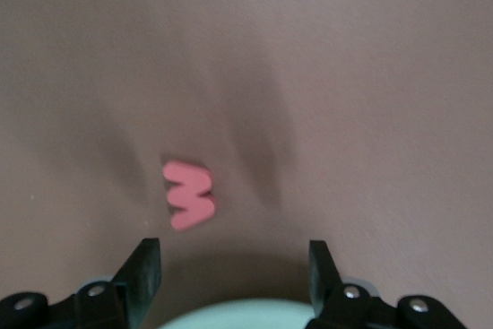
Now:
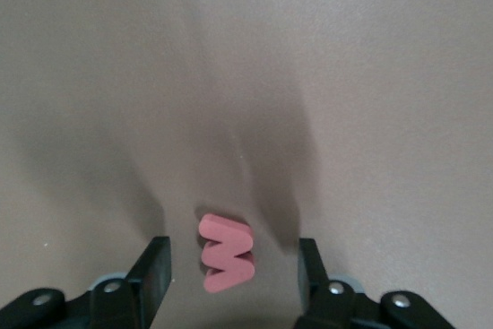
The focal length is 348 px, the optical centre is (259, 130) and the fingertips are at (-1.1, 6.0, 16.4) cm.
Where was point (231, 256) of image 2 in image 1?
[192, 196]
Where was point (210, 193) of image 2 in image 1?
[174, 143]
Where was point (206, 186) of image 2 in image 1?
[171, 138]
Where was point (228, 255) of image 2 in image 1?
[190, 195]
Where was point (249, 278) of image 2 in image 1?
[210, 215]
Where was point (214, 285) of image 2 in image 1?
[179, 223]
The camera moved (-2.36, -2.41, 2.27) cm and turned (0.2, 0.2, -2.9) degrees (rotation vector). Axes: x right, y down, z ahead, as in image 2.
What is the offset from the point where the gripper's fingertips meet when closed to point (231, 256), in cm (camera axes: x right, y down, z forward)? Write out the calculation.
Match in image 1: (192, 196)
Lens distortion: small
Corrected for the turn = (192, 196) rotated by (-0.2, -0.2, 2.9) degrees = (187, 194)
Parallax in y = 194 - 256 = -62 px
Pixels from centre = 194 - 130 = 64 px
Depth = (focal length * move down - pixels from centre * move ahead) / parallax = (348 * (-2.41) - 64 * 2.27) / (-62) = (-838.68 - 145.28) / (-62) = -983.96 / (-62) = 15.9 cm
Right of the camera = (x - centre x) * depth / focal length = (231 - 259) * 15.9 / 348 = -1.3 cm
Down from the camera = (y - centre y) * depth / focal length = (256 - 130) * 15.9 / 348 = 5.8 cm
From the fingertips = (right, down, depth) - fingertips = (-1.3, 5.8, 15.9) - (-1.1, 6.0, 16.4) = (-0.2, -0.2, -0.5) cm
Would the fingertips close on that exact spot? yes
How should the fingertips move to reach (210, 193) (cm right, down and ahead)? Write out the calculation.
Match in image 1: (174, 143)
Lens distortion: small
Corrected for the turn = (174, 143) rotated by (-0.2, -0.2, 2.9) degrees = (172, 140)
Parallax in y = 140 - 193 = -53 px
Pixels from centre = 140 - 130 = 10 px
Depth = (focal length * move down - pixels from centre * move ahead) / parallax = (348 * (-2.41) - 10 * 2.27) / (-53) = (-838.68 - 22.7) / (-53) = -861.38 / (-53) = 16.3 cm
Right of the camera = (x - centre x) * depth / focal length = (210 - 259) * 16.3 / 348 = -2.3 cm
Down from the camera = (y - centre y) * depth / focal length = (193 - 130) * 16.3 / 348 = 3.0 cm
From the fingertips = (right, down, depth) - fingertips = (-2.3, 3.0, 16.3) - (-1.1, 6.0, 16.4) = (-1.2, -3.0, -0.1) cm
Would the fingertips close on that exact spot? no
